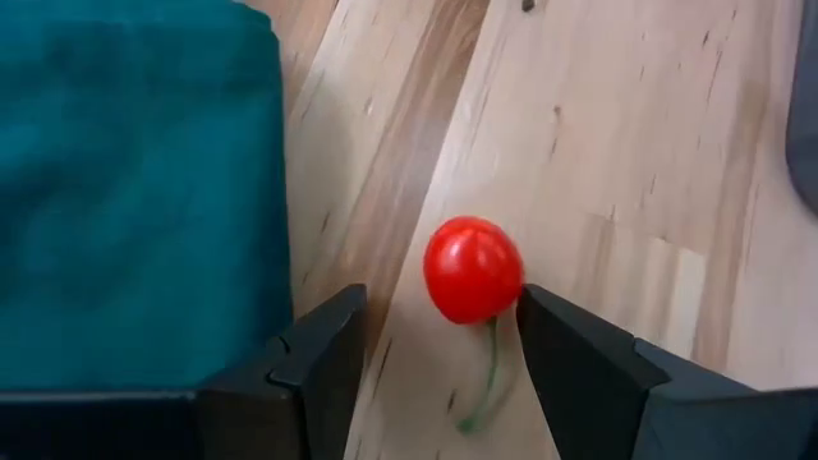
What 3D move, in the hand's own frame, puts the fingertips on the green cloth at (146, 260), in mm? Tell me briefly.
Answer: The fingertips need to go 71 mm left, 17 mm up and 10 mm back.
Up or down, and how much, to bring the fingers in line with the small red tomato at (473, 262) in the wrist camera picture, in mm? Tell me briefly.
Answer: Approximately 14 mm up.
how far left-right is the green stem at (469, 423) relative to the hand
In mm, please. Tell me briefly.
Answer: About 5 mm right.
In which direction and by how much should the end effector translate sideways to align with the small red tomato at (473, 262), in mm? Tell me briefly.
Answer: It's 5 mm right.
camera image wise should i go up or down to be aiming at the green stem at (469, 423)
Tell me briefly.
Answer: Needs to go down.
